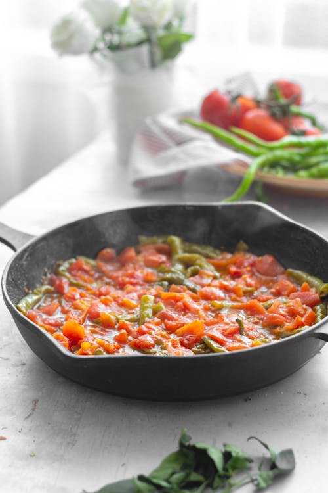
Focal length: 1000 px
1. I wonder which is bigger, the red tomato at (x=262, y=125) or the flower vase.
The flower vase
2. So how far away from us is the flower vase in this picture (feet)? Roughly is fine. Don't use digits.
Four feet
